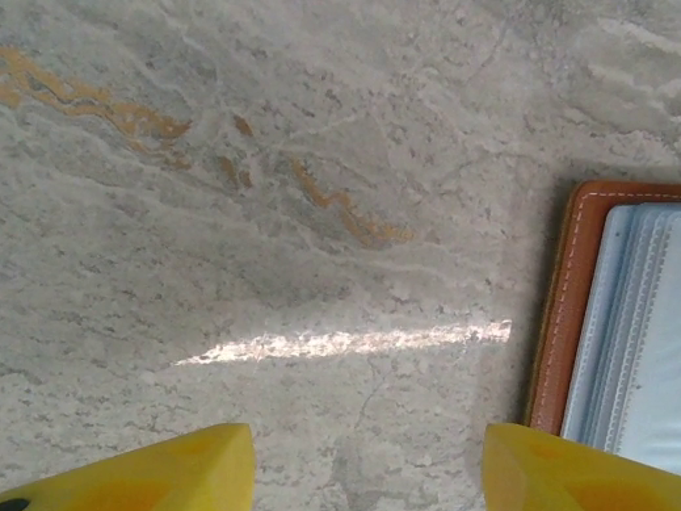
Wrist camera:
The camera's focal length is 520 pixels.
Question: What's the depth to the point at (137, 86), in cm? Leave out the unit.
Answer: 10.0

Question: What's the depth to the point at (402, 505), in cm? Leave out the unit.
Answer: 14.5

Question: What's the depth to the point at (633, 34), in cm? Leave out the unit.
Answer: 11.7

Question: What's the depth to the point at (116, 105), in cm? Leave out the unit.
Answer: 10.0

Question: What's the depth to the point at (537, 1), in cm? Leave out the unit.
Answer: 11.1

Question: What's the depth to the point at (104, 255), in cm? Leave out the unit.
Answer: 10.8

